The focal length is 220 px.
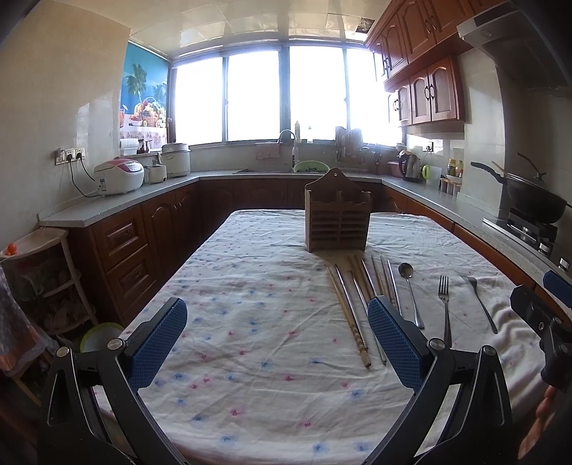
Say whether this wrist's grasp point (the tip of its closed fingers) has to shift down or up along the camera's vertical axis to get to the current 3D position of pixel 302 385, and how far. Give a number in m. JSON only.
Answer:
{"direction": "down", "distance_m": 0.123}

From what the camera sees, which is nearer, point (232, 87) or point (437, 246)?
point (437, 246)

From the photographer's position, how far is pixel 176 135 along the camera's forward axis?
2249mm

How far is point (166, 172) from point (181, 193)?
0.883 feet

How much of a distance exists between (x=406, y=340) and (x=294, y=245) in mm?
456

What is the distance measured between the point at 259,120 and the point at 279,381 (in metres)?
2.38

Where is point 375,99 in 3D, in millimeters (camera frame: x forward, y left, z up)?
(1854, -1064, 1438)

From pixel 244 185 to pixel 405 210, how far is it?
1132mm

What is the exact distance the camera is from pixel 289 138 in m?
1.98

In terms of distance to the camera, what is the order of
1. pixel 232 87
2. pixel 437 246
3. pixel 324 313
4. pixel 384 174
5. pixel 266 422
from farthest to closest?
1. pixel 232 87
2. pixel 384 174
3. pixel 437 246
4. pixel 324 313
5. pixel 266 422

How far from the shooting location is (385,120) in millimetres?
1812

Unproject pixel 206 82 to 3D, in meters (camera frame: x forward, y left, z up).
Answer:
(1.993, 0.789, 1.743)

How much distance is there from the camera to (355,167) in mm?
1830

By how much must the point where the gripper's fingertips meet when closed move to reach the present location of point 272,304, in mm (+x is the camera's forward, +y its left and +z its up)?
(193, 3, -70)

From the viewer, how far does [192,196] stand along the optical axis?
1578 millimetres

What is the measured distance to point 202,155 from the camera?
214.8 centimetres

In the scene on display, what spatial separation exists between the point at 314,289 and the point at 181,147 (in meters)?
1.77

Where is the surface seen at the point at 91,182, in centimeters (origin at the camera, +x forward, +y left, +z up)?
(106.5, 123.1, 35.2)

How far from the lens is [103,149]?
3.731ft

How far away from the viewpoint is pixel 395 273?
0.39m

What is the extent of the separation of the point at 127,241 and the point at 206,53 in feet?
7.55

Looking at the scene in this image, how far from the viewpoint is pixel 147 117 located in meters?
1.74

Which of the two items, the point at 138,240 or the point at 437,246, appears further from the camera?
the point at 138,240

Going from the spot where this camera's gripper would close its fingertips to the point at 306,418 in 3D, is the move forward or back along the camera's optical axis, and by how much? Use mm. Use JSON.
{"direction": "forward", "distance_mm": 22}

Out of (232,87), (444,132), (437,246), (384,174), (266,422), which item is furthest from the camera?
(232,87)

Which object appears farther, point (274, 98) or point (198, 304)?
point (274, 98)

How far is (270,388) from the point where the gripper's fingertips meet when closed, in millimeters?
137
